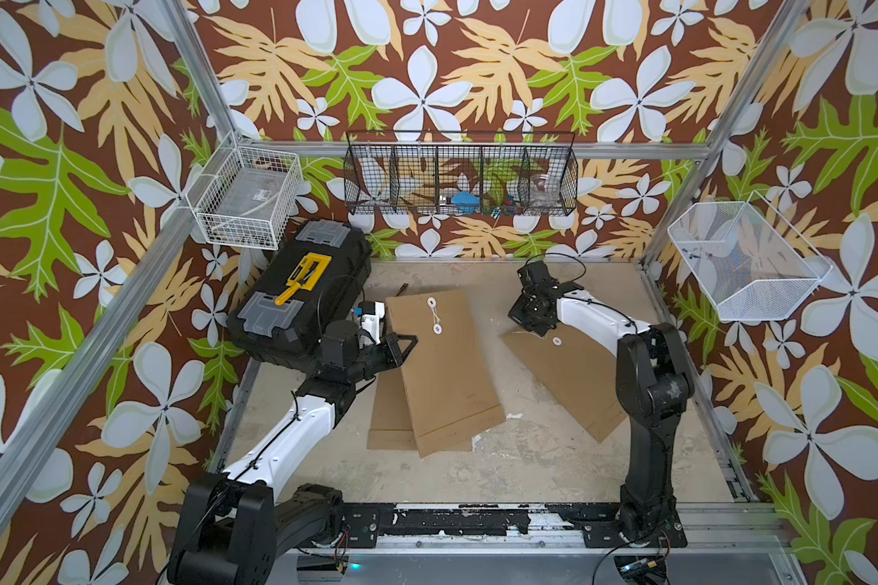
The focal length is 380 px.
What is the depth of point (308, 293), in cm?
92.2
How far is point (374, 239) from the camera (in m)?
1.215
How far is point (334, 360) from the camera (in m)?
0.643
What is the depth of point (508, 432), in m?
0.885
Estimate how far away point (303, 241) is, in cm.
102.6
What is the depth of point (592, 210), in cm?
112.1
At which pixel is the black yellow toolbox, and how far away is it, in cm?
(276, 321), 85.7 cm
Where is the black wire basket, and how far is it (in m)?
(416, 185), 1.010 m
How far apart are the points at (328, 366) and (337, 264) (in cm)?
41.5
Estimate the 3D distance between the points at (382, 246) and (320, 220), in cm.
22.8
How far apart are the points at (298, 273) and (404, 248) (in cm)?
37.4
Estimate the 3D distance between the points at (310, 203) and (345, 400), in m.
0.688
